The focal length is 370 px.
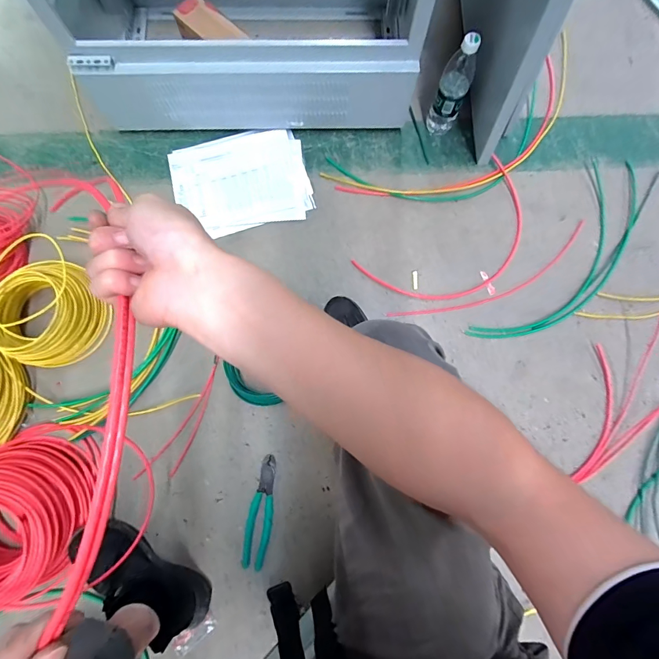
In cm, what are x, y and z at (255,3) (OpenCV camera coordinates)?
(-19.3, -85.0, 97.1)

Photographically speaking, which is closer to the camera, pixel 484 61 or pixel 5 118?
pixel 484 61

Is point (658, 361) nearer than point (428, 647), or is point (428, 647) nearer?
point (428, 647)

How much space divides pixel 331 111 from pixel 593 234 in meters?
0.660

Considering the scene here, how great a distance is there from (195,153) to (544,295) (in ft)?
2.868

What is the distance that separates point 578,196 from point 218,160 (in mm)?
859

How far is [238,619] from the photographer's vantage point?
68.7cm

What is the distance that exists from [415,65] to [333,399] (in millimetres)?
770

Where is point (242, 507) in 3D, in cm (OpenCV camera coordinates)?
(-17.2, 35.1, 73.4)

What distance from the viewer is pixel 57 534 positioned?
668 millimetres

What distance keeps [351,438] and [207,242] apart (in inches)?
5.99

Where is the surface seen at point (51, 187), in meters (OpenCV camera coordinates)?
(-0.643, -0.330, 0.862)

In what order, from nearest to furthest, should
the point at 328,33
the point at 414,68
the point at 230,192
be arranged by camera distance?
the point at 414,68 → the point at 230,192 → the point at 328,33

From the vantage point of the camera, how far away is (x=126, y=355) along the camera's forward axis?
0.244 m

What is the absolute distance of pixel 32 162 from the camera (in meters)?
0.886

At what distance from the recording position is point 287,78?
79.8cm

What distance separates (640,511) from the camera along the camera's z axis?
0.731 metres

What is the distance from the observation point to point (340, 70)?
0.773 metres

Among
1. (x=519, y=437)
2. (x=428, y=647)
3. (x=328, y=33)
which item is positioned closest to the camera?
(x=519, y=437)

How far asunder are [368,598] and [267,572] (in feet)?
1.397

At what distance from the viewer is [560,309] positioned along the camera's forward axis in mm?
830

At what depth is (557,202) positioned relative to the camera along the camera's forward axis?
0.882 metres
